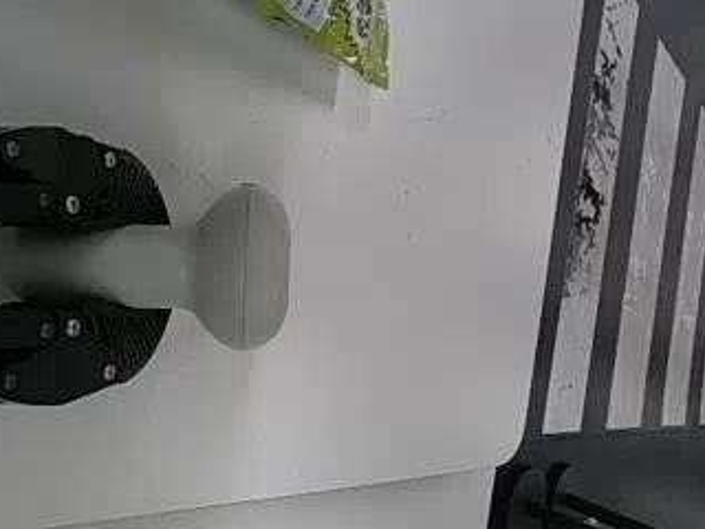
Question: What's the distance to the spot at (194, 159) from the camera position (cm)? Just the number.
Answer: 24.1

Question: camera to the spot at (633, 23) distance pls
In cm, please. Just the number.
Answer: 261.2

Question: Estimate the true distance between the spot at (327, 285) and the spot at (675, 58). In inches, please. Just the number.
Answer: 143.4

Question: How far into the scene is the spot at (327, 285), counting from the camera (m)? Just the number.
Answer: 0.306

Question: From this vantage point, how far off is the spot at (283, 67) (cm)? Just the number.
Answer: 27.3

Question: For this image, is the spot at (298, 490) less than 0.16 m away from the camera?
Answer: No

